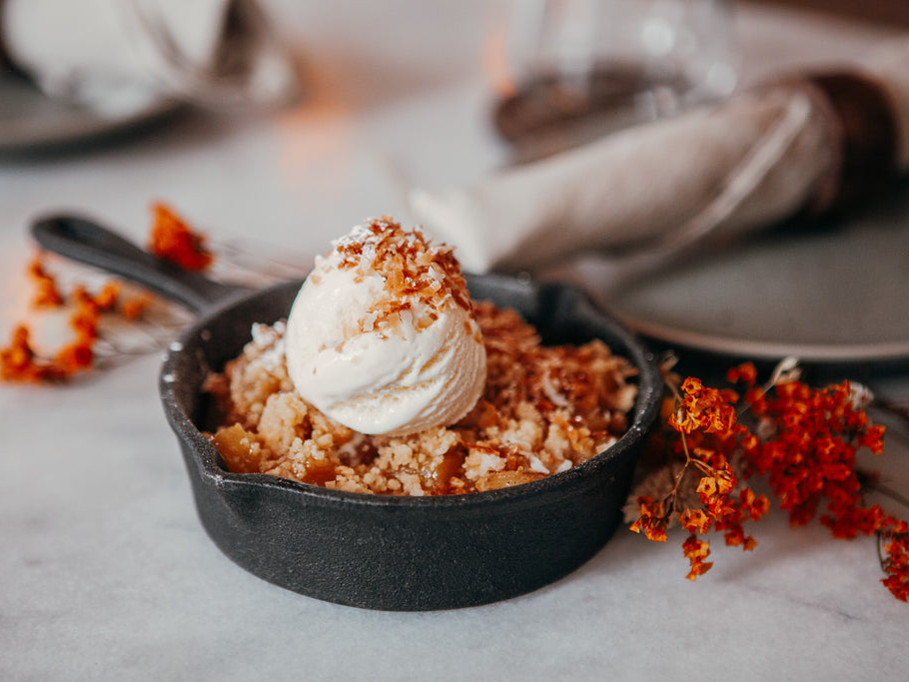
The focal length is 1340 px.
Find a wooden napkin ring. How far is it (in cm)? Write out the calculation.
Pixel: (860, 136)
Edge pixels: (853, 73), (866, 200)
Size in the image = sqrt((866 - 853)^2 + (200 - 73)^2) = 128 px
Actual size ≈ 4.5 cm
Depth = focal length * actual size / size in the image = 1340 * 4.5 / 128 = 47.1 cm
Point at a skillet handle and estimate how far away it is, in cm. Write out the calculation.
Pixel: (128, 261)
Edge pixels: (33, 222), (249, 290)
Size in the image = sqrt((249 - 33)^2 + (290 - 222)^2) = 226 px
Actual size ≈ 7.1 cm
Depth = focal length * actual size / size in the image = 1340 * 7.1 / 226 = 42.1 cm
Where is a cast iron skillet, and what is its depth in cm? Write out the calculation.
Pixel: (359, 522)
Edge pixels: (37, 237), (604, 543)
Size in the image = sqrt((604 - 37)^2 + (543 - 237)^2) = 644 px
Actual size ≈ 16.1 cm
Depth = focal length * actual size / size in the image = 1340 * 16.1 / 644 = 33.5 cm
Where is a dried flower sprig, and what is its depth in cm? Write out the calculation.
Pixel: (94, 307)
Edge pixels: (0, 380), (194, 231)
Size in the image = sqrt((194 - 0)^2 + (380 - 231)^2) = 245 px
Actual size ≈ 8.0 cm
Depth = focal length * actual size / size in the image = 1340 * 8.0 / 245 = 43.8 cm
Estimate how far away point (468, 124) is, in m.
0.622
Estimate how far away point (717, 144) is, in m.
0.464
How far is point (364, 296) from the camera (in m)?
0.344
